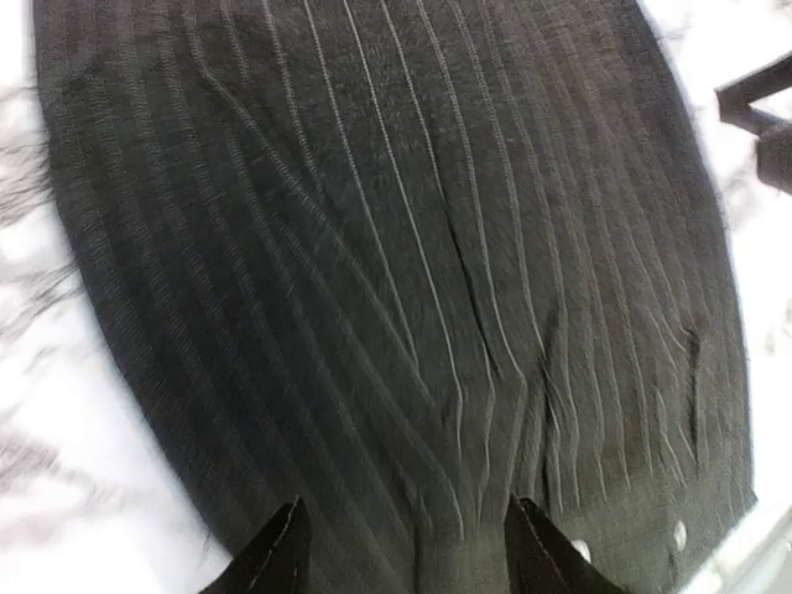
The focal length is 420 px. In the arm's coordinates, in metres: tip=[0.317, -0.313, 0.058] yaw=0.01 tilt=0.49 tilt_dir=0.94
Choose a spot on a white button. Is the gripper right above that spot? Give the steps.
White button: at (681, 531)
Where the gripper would land: (369, 458)
Offset right in the image ≈ 0.187 m
Offset up in the image ≈ -0.093 m
Image right, in the arm's axes = (cos(yaw), sin(yaw)) = (cos(0.01), sin(0.01)) = (1.000, 0.010)
Image up, in the arm's axes = (-sin(yaw), cos(yaw)) = (-0.010, 1.000)
Move = offset right × image right + offset up × image up = 0.187 × (1.000, 0.010) + (-0.093) × (-0.010, 1.000) = (0.188, -0.091) m
Goal = tip + move = (0.317, -0.313) + (0.188, -0.091) = (0.505, -0.404) m
Length of the move = √(0.188² + (-0.091)²) = 0.209 m
Lined up (within 0.02 m)? 0.209 ≥ 0.02, so no
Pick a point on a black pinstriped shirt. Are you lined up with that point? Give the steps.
Black pinstriped shirt: at (400, 244)
Where the gripper would land: (369, 458)
Offset right in the image ≈ 0.013 m
Offset up in the image ≈ 0.071 m
Image right, in the arm's axes = (cos(yaw), sin(yaw)) = (cos(0.01), sin(0.01)) = (1.000, 0.010)
Image up, in the arm's axes = (-sin(yaw), cos(yaw)) = (-0.010, 1.000)
Move = offset right × image right + offset up × image up = 0.013 × (1.000, 0.010) + 0.071 × (-0.010, 1.000) = (0.012, 0.071) m
Goal = tip + move = (0.317, -0.313) + (0.012, 0.071) = (0.329, -0.242) m
Length of the move = √(0.012² + 0.071²) = 0.072 m
Lined up (within 0.02 m)? 0.072 ≥ 0.02, so no
